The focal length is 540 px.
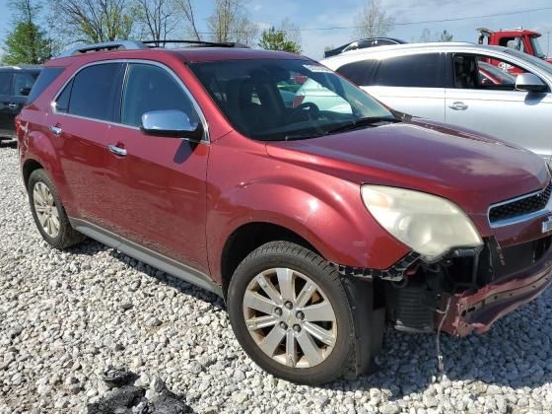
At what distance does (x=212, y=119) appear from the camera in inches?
126

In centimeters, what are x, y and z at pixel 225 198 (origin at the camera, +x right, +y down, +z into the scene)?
(-28, -5, 302)

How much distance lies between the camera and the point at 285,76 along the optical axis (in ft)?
12.6

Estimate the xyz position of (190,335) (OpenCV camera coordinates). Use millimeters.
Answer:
(-564, 852, 3566)

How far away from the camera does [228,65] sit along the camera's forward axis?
11.9 feet

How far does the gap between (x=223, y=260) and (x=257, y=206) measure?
0.51 metres

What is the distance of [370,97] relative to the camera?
424cm

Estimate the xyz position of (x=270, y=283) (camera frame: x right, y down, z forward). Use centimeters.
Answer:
(-3, 41, 289)

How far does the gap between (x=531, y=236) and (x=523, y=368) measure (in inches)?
32.5

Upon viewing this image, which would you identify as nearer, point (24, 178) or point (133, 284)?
point (133, 284)

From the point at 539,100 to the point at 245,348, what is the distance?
4.90 meters

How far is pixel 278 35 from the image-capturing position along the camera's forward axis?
43.9 m

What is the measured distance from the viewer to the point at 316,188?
2.65 metres

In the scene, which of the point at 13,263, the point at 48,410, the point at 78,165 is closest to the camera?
the point at 48,410

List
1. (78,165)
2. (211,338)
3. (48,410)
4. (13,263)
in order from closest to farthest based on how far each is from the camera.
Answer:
(48,410) → (211,338) → (78,165) → (13,263)

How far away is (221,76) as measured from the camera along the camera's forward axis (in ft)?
11.5

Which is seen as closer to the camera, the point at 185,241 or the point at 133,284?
the point at 185,241

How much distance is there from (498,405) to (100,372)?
224 cm

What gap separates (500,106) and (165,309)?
463 cm

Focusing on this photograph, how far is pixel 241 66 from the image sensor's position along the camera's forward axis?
368 centimetres

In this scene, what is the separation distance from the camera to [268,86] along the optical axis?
11.9 feet

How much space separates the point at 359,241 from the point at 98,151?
92.4 inches

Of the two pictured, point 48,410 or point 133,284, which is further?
point 133,284
